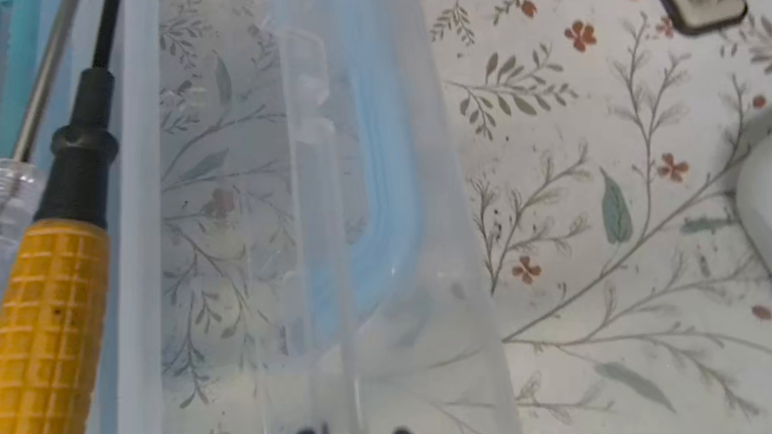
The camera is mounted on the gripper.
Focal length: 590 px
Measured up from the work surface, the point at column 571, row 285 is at 0.0 cm.
